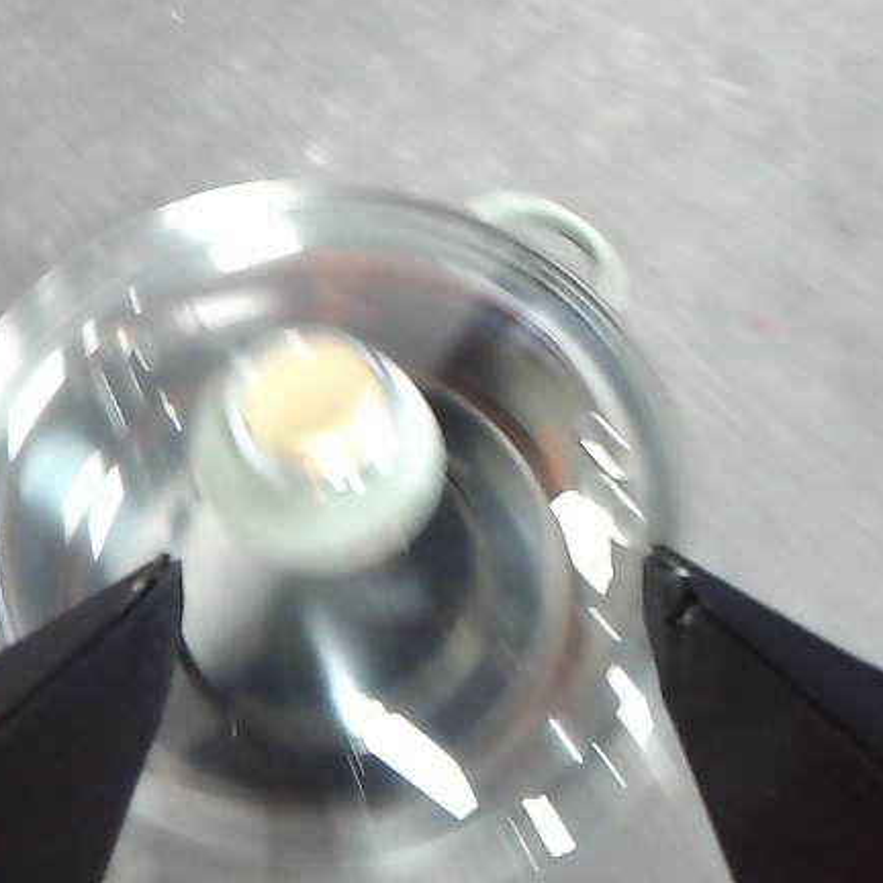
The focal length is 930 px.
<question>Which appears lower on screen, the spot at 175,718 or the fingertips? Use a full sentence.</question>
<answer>In the picture, the spot at 175,718 appears lower than the fingertips.</answer>
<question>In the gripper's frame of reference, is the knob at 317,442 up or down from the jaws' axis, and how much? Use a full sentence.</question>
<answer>The up/down offset of the knob at 317,442 from the tool axis, in the gripper's own frame, is 2.6 cm down.</answer>
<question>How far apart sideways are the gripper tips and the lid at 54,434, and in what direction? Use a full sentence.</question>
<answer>The lateral shift required before the jaws line up with the lid at 54,434 is 12.4 cm to the left.</answer>
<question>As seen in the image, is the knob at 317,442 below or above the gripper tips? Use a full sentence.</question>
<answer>The knob at 317,442 appears above the gripper tips in the image.</answer>
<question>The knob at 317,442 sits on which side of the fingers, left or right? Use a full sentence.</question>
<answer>With the gripper as reference, the knob at 317,442 sits to the left.</answer>
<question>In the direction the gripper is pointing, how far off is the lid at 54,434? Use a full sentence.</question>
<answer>The approach-axis offset between the TCP and the lid at 54,434 is 18.1 cm.</answer>
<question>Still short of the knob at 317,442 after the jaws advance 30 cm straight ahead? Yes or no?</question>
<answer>No.</answer>
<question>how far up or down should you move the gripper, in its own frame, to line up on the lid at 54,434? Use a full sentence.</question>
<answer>The up/down offset of the lid at 54,434 from the tool axis, in the end effector's frame, is 5.4 cm down.</answer>
